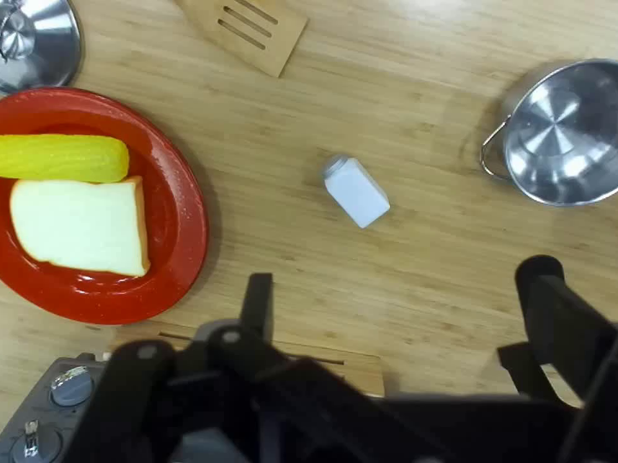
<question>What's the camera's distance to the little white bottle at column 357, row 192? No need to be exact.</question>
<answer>Roughly 0.45 m from the viewpoint.</answer>
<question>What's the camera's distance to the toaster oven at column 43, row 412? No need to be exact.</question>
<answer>Roughly 0.45 m from the viewpoint.</answer>
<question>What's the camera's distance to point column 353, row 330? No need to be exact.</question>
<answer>Roughly 0.56 m from the viewpoint.</answer>
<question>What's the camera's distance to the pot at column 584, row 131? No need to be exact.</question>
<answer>Roughly 0.43 m from the viewpoint.</answer>
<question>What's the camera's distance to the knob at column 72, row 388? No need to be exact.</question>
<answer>Roughly 0.47 m from the viewpoint.</answer>
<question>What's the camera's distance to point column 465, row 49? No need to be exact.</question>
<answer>Roughly 0.42 m from the viewpoint.</answer>
